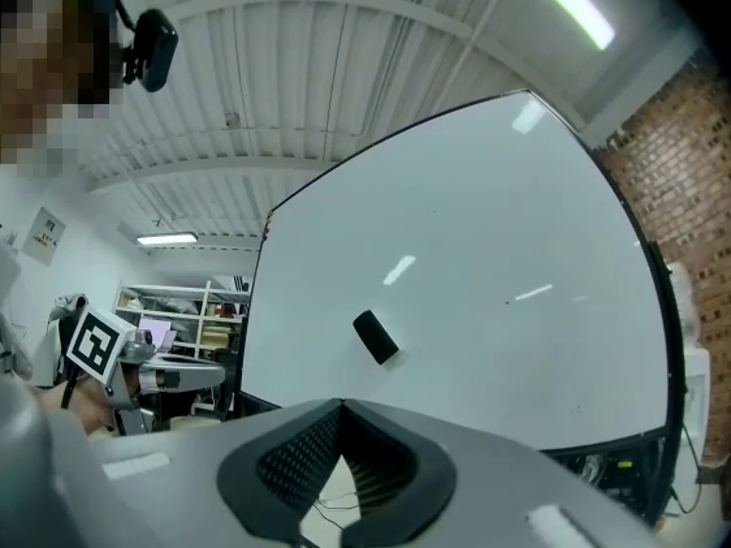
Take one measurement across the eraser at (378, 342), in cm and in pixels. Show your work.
Actual size ≈ 11.2 cm
Edge pixels: (359, 316), (391, 359)
Size in pixels = √((391 - 359)² + (359 - 316)²) = 54 px
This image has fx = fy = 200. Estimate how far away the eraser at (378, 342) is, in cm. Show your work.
Distance = focal length × actual size / size in pixels = 200 × 11.2 / 54 = 41.5 cm
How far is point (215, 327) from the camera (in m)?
2.38
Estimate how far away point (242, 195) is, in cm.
234.6
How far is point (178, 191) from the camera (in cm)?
205.8
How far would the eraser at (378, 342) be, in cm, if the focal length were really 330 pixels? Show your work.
Distance = focal length × actual size / size in pixels = 330 × 11.2 / 54 = 68.4 cm
